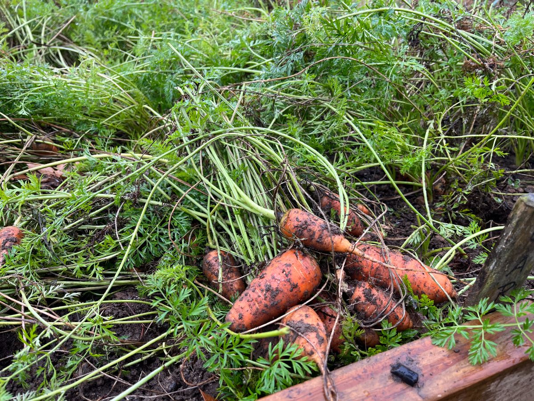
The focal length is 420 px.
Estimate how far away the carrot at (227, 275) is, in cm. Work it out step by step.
Opposite edges: (209, 251), (239, 295)
Physical size: about 7.0 cm
Apparent size = sqrt((239 - 209)^2 + (295 - 251)^2) = 53 px
Depth = focal length * physical size / apparent size = 420 * 7.0 / 53 = 55.5 cm
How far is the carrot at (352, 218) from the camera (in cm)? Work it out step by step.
Opposite edges: (322, 195), (363, 231)
Physical size: about 7.6 cm
Apparent size = sqrt((363 - 322)^2 + (231 - 195)^2) = 55 px
Depth = focal length * physical size / apparent size = 420 * 7.6 / 55 = 58.0 cm
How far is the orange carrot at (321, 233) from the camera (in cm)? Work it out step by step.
Opposite edges: (282, 218), (353, 250)
Physical size: about 9.3 cm
Apparent size = sqrt((353 - 282)^2 + (250 - 218)^2) = 78 px
Depth = focal length * physical size / apparent size = 420 * 9.3 / 78 = 50.1 cm
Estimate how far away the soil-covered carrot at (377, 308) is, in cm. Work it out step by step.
Opposite edges: (351, 294), (412, 326)
Physical size: about 8.0 cm
Apparent size = sqrt((412 - 351)^2 + (326 - 294)^2) = 69 px
Depth = focal length * physical size / apparent size = 420 * 8.0 / 69 = 48.7 cm
